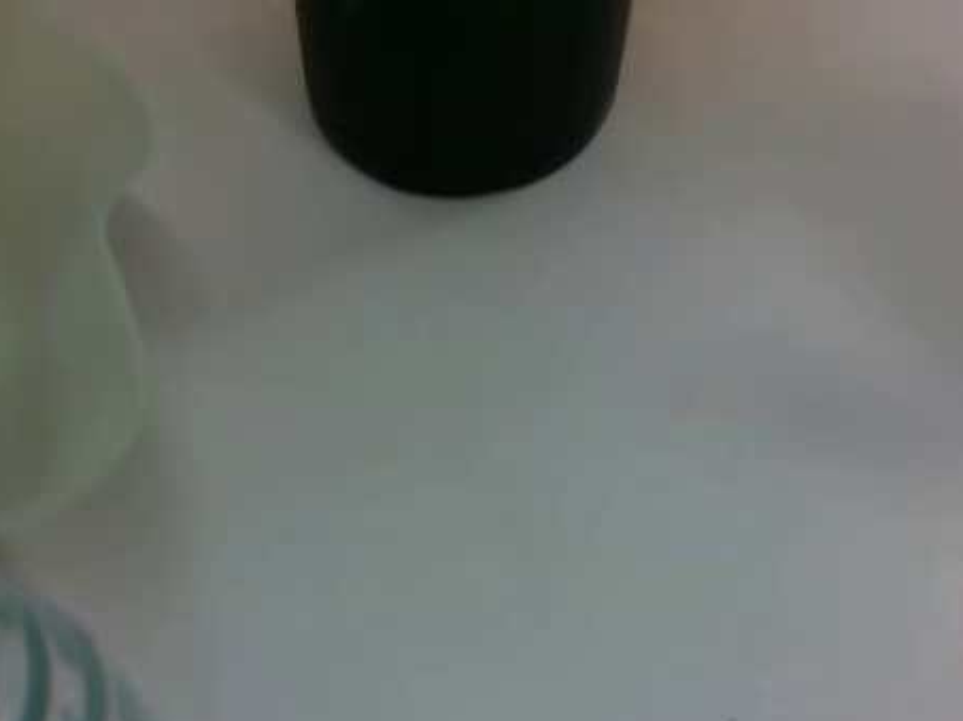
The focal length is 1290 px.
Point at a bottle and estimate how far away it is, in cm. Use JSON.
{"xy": [445, 96], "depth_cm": 29.1}
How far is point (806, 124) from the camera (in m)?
0.317
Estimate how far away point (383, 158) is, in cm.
31.3
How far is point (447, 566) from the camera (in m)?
0.278
